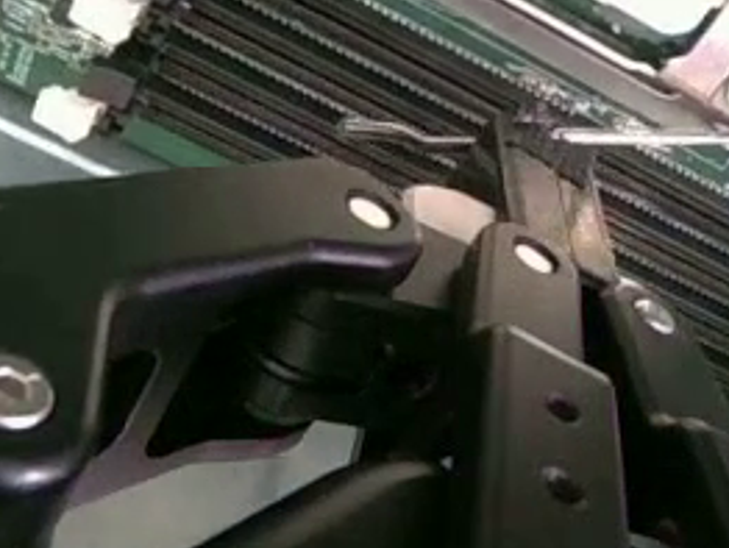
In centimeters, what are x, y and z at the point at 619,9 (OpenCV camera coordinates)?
(3.8, -4.0, 16.2)

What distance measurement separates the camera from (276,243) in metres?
0.102

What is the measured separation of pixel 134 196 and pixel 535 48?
0.313 feet

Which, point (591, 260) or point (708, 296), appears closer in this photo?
point (591, 260)

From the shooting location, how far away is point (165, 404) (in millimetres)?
103

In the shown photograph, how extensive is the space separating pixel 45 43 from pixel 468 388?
0.122m

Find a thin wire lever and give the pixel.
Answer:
(407, 134)

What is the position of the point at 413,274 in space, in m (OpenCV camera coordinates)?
(0.005, 0.000, 0.117)

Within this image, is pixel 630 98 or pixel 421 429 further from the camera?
pixel 630 98

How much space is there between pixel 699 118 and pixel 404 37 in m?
0.051

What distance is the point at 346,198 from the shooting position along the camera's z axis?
115mm

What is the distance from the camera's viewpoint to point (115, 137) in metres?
0.199

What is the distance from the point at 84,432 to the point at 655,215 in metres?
0.140

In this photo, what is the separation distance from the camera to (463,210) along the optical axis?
13.4 centimetres

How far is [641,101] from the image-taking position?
0.589 feet

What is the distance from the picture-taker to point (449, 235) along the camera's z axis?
0.127m

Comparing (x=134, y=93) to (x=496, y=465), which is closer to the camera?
(x=496, y=465)

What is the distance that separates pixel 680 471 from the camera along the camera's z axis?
9.8 cm
